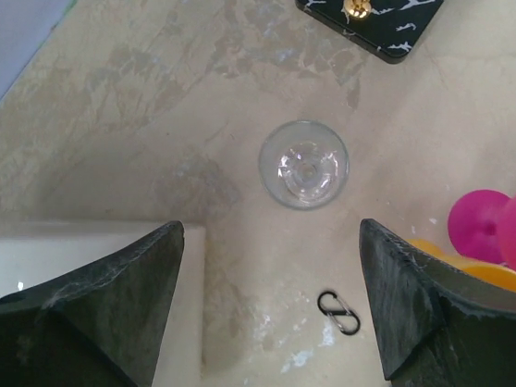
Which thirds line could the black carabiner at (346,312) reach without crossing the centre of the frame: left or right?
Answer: right
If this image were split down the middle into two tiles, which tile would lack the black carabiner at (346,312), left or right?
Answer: left
